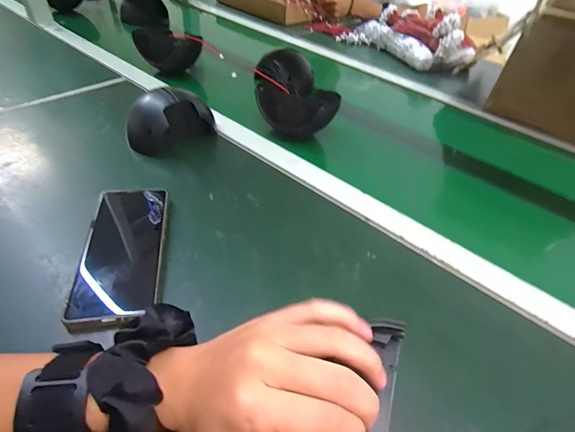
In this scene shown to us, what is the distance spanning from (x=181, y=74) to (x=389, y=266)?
21.81 inches

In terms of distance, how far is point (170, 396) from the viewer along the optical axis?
7.39 inches

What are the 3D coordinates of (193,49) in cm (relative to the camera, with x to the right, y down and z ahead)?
(-17.7, -31.5, 61.4)

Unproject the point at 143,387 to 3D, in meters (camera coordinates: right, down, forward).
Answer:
(-0.079, 0.094, 0.177)

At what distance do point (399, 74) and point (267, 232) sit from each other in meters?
0.628

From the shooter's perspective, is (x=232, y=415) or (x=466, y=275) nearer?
(x=232, y=415)

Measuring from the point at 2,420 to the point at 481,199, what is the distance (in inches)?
35.28

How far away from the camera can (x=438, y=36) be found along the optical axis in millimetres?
774

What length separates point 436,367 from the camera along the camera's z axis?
285 millimetres

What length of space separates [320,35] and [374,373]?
98.0 centimetres

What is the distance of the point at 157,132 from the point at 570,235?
834 mm

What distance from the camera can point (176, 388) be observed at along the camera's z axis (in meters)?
0.190

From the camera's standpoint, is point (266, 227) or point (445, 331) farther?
point (266, 227)

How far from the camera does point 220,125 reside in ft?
1.663

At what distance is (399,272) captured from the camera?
0.353 m

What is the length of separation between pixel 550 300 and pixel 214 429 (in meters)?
0.366

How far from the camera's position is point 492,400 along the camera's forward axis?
268 mm

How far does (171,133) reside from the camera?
0.459 meters

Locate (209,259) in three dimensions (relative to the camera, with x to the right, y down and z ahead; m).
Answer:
(-0.084, 0.047, 0.348)

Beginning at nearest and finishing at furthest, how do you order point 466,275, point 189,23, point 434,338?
1. point 434,338
2. point 466,275
3. point 189,23

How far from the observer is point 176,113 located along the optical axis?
44.5cm

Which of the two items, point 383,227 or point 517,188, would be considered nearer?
point 383,227

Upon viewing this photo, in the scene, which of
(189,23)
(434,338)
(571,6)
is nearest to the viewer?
(434,338)
